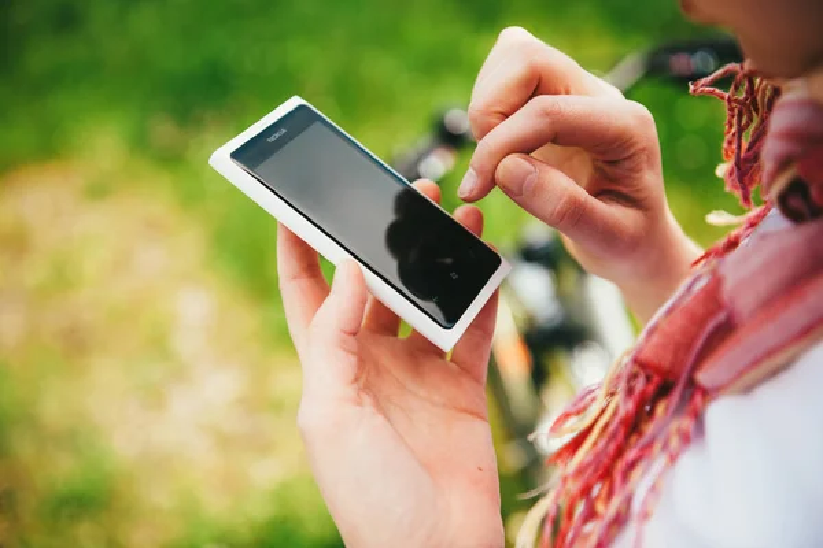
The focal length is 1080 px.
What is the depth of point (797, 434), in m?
0.30
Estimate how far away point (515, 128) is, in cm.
38.5
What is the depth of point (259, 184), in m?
0.41
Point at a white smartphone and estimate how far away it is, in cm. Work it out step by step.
Pixel: (364, 218)
Opposite edges: (246, 130), (482, 306)
Apparent size = √((482 - 246)² + (306 - 130)²) = 294 px
True size ≈ 11.4 cm
Distance from the camera = focal length × true size / apparent size = 1080 × 11.4 / 294 = 41.9 cm
